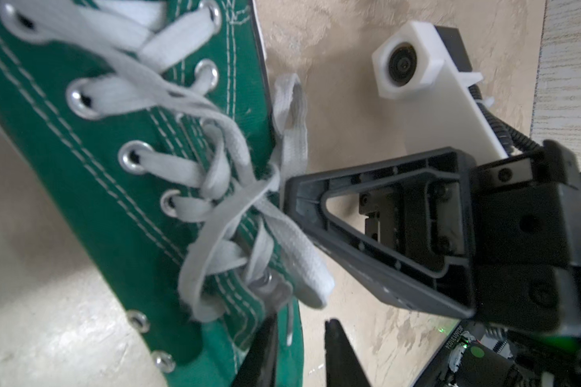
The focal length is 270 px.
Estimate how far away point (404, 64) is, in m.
0.150
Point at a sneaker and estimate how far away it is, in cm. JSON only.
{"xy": [108, 52], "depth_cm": 6.7}
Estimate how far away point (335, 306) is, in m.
0.205
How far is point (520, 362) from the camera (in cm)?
18.2
